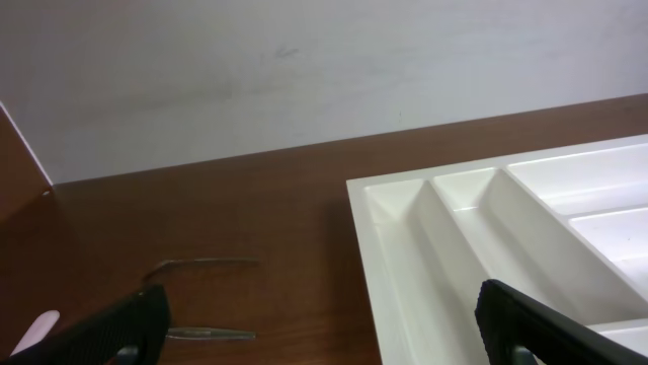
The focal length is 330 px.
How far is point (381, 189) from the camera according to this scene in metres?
0.378

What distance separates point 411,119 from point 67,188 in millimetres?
672

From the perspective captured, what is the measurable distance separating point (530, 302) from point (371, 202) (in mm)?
308

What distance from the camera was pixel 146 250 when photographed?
42.1 cm

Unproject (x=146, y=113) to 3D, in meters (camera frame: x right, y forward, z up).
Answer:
(-0.321, 0.585, 0.126)

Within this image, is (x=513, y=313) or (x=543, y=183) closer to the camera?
(x=513, y=313)

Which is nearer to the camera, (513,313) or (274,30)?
(513,313)

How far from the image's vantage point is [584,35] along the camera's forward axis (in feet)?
1.810

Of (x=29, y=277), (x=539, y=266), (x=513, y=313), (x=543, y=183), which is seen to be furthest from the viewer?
(x=29, y=277)

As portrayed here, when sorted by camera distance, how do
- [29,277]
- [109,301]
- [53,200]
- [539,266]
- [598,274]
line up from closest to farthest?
[598,274]
[539,266]
[109,301]
[29,277]
[53,200]

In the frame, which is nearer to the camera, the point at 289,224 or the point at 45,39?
the point at 289,224

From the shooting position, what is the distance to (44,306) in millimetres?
360

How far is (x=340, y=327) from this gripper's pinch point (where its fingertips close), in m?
0.214

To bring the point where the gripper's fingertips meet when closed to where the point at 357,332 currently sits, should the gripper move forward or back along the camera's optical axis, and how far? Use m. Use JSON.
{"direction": "forward", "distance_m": 0.187}

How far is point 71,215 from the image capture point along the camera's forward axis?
20.91 inches

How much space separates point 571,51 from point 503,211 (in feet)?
1.290

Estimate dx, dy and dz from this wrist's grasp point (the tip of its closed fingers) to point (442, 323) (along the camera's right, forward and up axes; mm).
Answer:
(101, 184, -86)

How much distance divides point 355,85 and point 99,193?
497 millimetres

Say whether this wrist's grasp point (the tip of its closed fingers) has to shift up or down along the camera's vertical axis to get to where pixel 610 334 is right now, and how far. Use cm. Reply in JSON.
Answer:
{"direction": "down", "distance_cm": 6.3}

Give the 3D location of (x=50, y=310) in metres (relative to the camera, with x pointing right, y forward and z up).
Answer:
(-0.300, 0.354, -0.138)

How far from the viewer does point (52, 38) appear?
0.522 m

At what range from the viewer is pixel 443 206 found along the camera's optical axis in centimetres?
33.6

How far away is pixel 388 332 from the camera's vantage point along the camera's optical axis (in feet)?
0.723

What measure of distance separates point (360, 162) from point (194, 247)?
0.913ft

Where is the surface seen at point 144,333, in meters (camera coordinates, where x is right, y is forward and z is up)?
(-0.046, 0.083, -0.038)

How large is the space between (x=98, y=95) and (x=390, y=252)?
0.559 metres

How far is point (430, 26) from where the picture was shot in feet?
1.758
